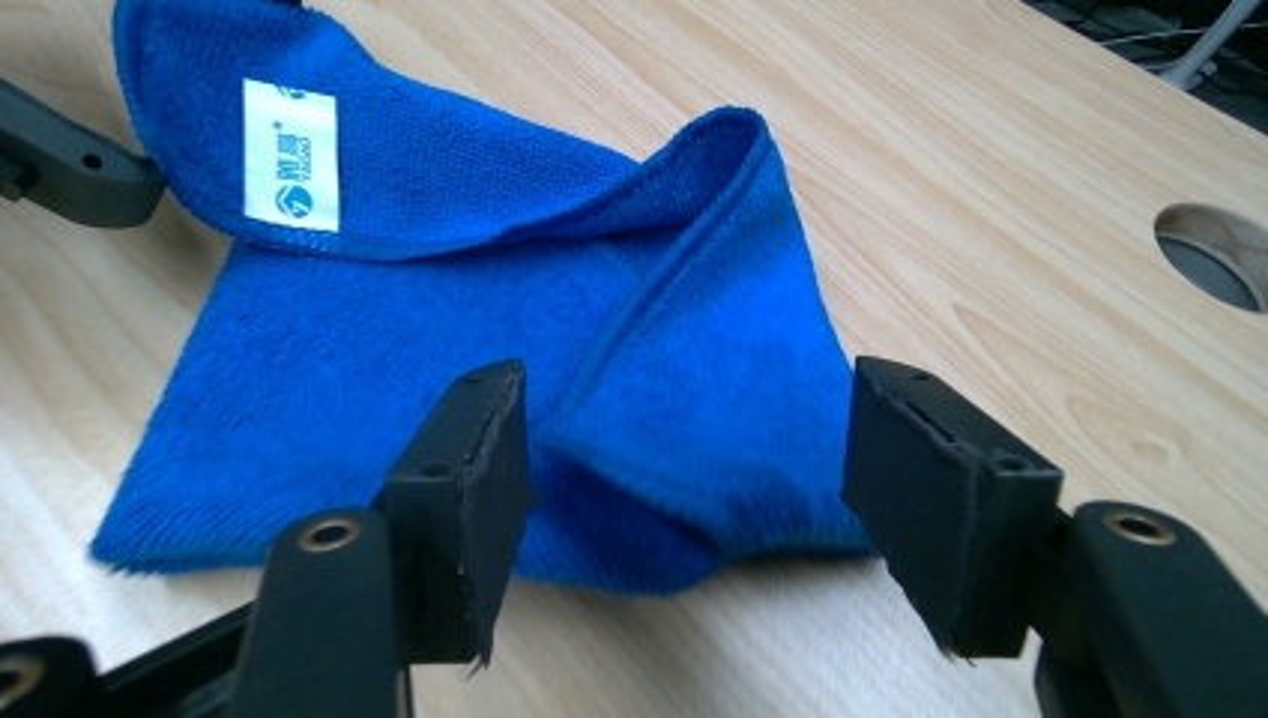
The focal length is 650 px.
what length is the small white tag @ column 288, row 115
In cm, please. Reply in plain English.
Somewhere around 3.5 cm.
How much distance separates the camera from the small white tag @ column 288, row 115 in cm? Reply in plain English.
Maybe 16.0 cm.
